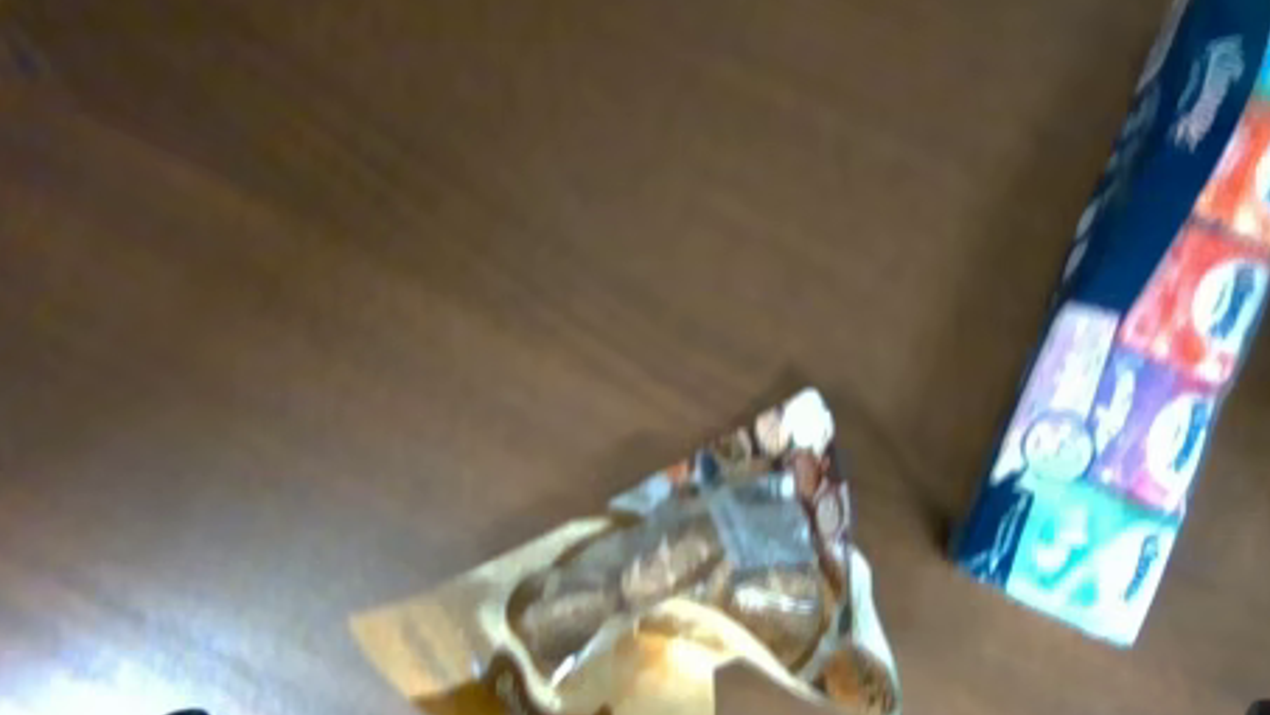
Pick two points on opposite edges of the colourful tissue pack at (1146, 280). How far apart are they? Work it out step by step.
True span ~ 7.4 cm
Edge pixels: (1071, 249), (1255, 325)
Span in pixels = sqrt((1255 - 1071)**2 + (325 - 249)**2) = 199 px
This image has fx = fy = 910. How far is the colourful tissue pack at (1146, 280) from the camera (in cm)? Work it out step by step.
Depth = focal length * true span / span in pixels = 910 * 7.4 / 199 = 33.8 cm
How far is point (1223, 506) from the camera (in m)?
0.397
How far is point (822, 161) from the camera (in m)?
0.411
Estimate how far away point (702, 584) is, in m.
0.359
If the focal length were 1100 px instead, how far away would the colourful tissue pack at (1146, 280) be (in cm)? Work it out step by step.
Depth = focal length * true span / span in pixels = 1100 * 7.4 / 199 = 40.9 cm
